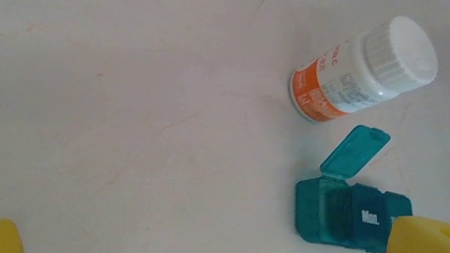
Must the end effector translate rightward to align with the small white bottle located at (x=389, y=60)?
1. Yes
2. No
1
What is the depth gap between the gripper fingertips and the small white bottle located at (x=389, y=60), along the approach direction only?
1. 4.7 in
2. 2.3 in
1
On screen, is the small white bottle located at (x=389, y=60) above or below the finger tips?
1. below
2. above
2
